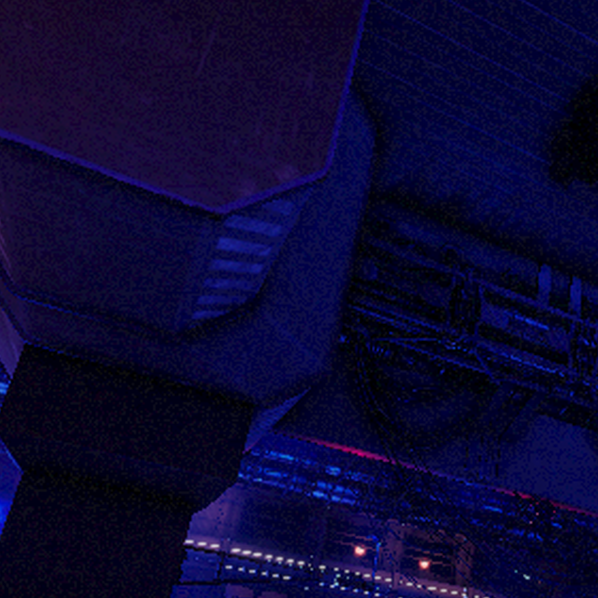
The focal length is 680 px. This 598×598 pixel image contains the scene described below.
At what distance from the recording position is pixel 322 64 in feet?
21.5

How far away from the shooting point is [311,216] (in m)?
10.0

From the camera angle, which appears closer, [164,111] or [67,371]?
[164,111]

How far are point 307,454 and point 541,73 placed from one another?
20.4m

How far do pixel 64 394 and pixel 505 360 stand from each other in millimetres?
6927

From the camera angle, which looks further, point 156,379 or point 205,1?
point 156,379

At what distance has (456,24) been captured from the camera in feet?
32.8

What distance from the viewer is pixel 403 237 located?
14163mm

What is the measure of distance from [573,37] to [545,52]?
17.4 inches

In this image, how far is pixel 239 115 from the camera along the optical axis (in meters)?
6.08

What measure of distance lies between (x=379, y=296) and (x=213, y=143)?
20.1 feet

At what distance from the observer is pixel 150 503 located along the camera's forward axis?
9.37 m

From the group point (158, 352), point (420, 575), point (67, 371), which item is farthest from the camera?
point (420, 575)

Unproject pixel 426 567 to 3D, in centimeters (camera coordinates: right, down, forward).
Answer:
(792, 1673, 3980)

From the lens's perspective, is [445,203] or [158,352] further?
[445,203]

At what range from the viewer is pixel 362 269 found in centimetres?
1113

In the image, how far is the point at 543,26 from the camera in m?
9.60

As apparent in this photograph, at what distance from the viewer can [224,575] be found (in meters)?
36.4

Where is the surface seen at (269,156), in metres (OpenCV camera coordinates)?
(-0.18, -1.12, 6.00)

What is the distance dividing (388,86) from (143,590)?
8.27m

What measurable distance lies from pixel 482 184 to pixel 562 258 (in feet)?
9.18

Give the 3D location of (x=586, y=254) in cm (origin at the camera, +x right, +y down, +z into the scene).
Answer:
(597, -93, 1360)

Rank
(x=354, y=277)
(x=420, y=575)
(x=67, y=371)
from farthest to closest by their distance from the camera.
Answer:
(x=420, y=575)
(x=354, y=277)
(x=67, y=371)
